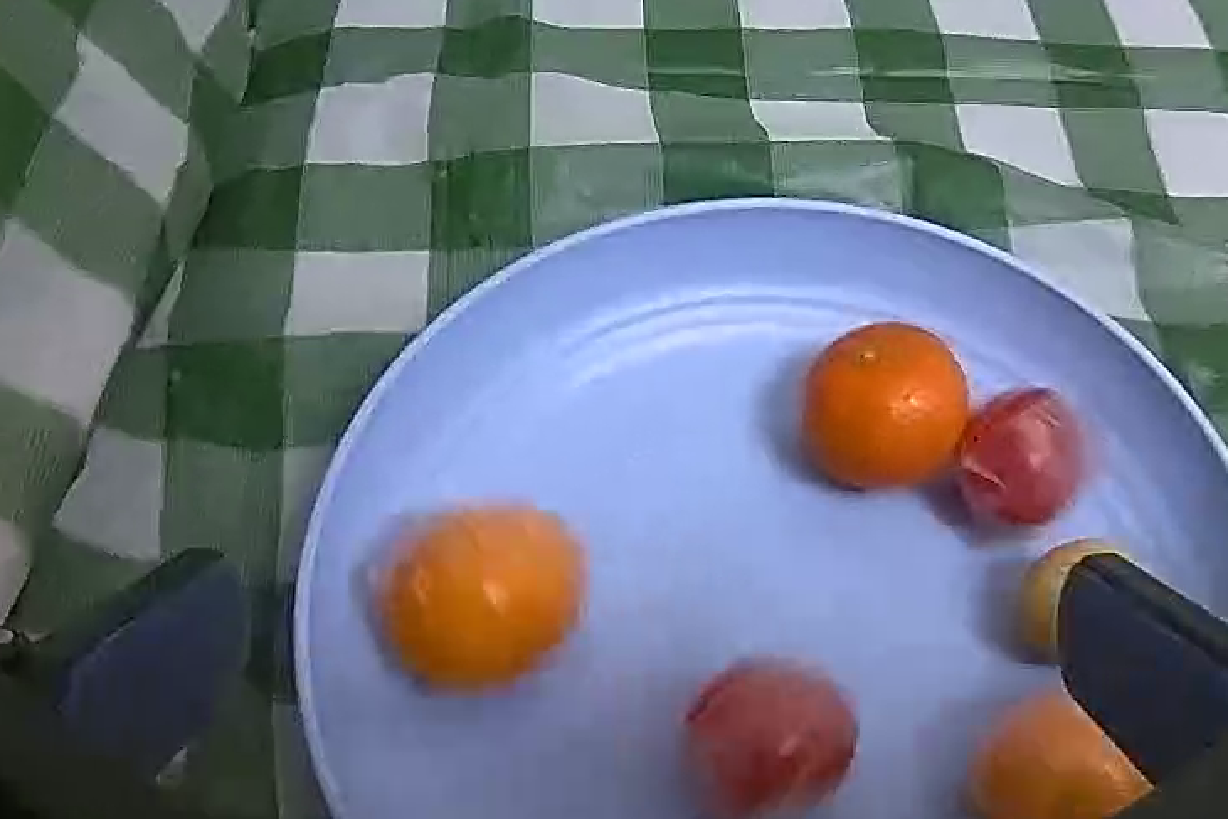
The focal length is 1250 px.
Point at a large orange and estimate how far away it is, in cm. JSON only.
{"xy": [481, 597], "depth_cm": 21.6}
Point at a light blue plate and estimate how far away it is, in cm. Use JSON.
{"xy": [633, 300], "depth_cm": 28.3}
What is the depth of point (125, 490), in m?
0.24
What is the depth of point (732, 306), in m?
0.29
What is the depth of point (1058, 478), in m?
0.25
